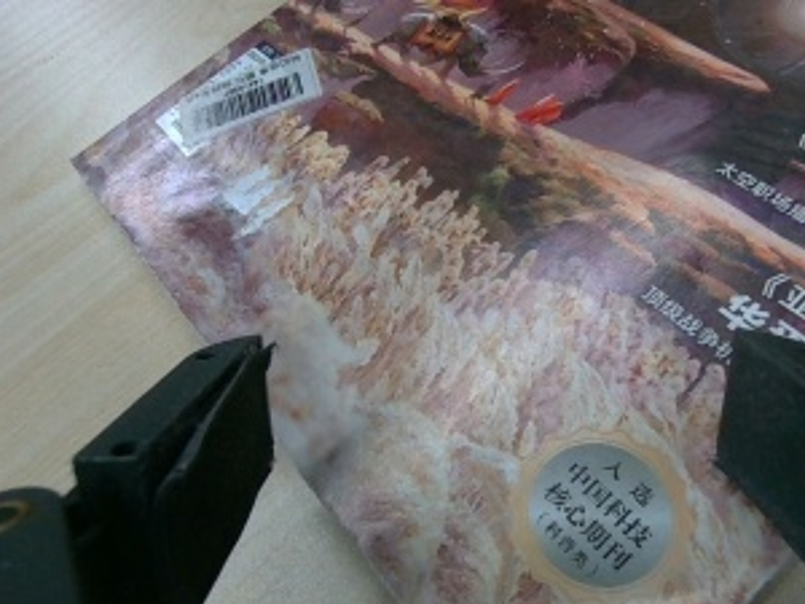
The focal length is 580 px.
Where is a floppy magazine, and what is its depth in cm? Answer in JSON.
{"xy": [492, 194], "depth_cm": 13.3}
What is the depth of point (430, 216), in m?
0.137
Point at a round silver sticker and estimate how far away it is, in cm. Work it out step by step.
Location: (599, 506)
Endpoints: (552, 563), (647, 468)
Size in the image = √((647 - 552)² + (563 - 468)²) = 134 px
True size ≈ 2.5 cm
Distance = focal length × true size / size in the image = 580 × 2.5 / 134 = 10.8 cm
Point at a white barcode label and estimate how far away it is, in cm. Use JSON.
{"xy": [275, 87], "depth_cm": 16.6}
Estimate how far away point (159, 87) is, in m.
0.181
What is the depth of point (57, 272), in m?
0.156
